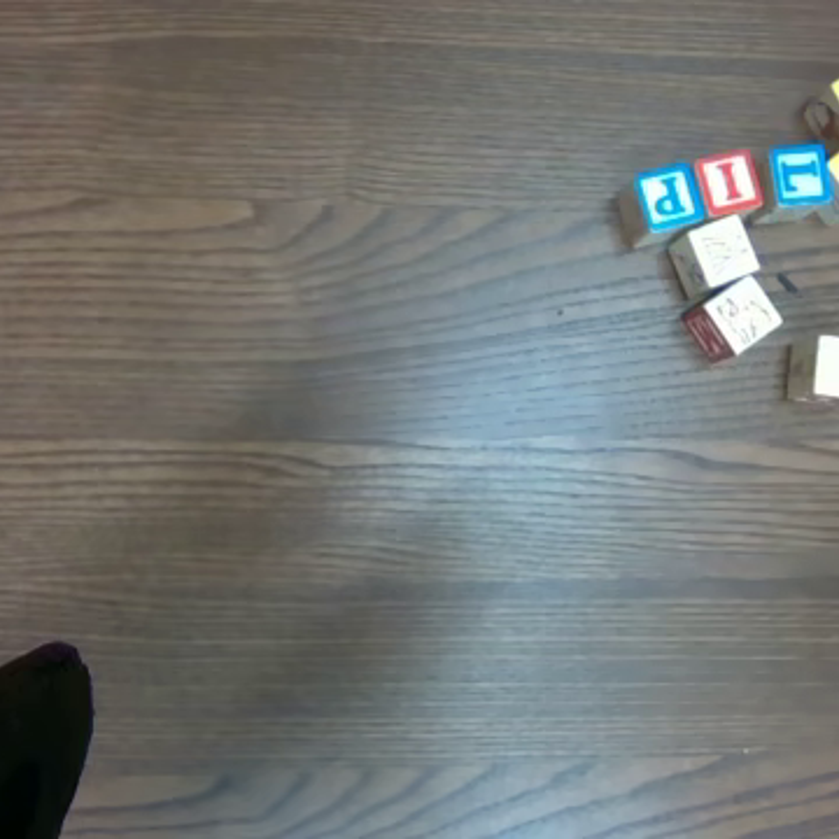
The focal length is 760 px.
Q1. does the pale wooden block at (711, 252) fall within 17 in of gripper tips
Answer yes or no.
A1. yes

